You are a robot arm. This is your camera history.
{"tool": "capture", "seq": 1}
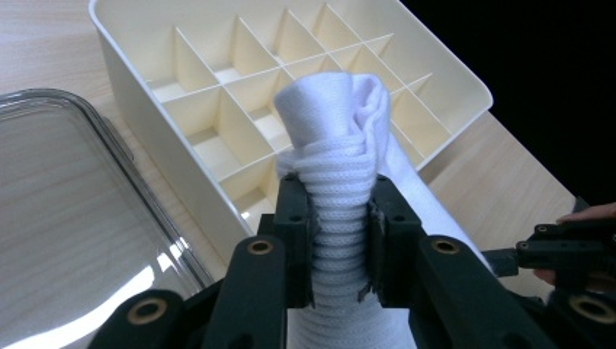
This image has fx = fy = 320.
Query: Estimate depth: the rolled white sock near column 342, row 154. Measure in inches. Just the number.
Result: 3.3
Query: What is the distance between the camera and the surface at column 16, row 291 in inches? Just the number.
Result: 6.4
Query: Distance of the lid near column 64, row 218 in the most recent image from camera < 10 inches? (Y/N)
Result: Y
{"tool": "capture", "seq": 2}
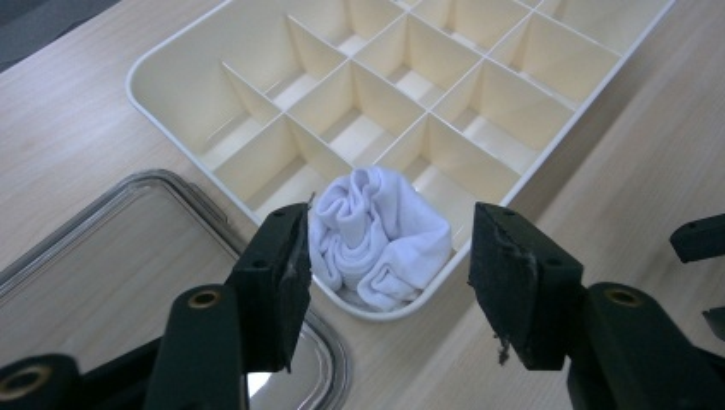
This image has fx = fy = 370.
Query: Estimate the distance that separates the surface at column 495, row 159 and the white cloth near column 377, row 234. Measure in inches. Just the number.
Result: 3.2
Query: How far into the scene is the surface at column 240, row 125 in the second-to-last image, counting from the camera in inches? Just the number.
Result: 8.9
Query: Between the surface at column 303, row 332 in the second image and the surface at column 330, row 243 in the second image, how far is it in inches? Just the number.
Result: 2.6
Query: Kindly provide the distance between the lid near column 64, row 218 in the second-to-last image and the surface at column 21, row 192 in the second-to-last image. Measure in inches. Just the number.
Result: 1.1
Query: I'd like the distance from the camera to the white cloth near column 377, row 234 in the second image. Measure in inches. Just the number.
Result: 7.0
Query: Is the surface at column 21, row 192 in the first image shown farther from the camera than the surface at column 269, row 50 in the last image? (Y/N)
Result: N
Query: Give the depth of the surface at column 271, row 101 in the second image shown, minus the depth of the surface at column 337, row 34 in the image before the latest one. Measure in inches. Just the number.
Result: -4.4
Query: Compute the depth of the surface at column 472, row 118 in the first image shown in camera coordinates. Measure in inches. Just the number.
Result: 11.0
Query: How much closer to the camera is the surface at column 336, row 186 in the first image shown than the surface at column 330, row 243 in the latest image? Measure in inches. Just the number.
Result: 3.9
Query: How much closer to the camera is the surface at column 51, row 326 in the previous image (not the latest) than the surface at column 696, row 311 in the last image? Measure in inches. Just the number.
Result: 2.3
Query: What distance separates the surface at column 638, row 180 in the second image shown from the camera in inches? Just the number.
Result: 10.0
